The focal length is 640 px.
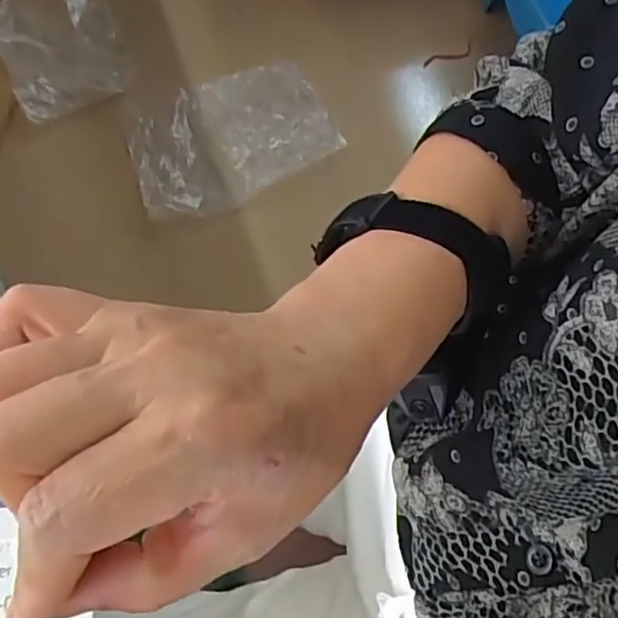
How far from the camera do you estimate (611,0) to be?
0.916 feet

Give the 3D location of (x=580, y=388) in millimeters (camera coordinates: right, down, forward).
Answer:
(99, 29, 232)

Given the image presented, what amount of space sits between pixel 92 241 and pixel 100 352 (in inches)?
49.34

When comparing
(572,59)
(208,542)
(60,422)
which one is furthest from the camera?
(572,59)

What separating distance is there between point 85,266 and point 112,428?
1293mm

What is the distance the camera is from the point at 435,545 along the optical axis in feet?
0.97

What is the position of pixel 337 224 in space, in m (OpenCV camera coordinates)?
(0.012, -0.036, 0.275)

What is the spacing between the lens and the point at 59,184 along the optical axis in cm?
128.8

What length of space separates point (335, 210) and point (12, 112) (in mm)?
641

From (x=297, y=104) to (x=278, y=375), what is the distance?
1.12m

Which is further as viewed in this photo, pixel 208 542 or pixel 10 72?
pixel 10 72

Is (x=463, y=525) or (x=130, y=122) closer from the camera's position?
(x=463, y=525)

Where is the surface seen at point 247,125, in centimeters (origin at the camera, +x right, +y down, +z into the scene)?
(-11.5, -34.3, 119.2)

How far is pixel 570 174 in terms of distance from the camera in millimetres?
288

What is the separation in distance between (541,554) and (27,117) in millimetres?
1241

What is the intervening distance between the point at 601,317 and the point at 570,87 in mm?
114

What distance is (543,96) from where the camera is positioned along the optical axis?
28.5 centimetres

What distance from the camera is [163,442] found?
0.15 m

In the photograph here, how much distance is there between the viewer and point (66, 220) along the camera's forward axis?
131.2 centimetres

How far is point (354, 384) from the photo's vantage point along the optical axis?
207 millimetres

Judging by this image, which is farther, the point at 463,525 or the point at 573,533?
the point at 463,525

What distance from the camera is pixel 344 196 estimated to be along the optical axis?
1.16 m

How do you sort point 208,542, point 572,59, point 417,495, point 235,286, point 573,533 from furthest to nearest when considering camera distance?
point 235,286, point 417,495, point 572,59, point 573,533, point 208,542
